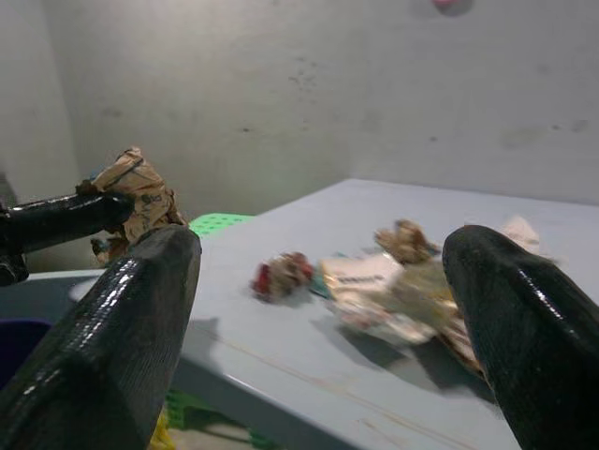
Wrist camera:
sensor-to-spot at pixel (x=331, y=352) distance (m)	0.33
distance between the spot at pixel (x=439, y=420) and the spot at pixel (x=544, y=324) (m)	0.24
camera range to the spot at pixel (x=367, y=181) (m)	0.98
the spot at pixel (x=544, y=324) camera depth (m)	0.06
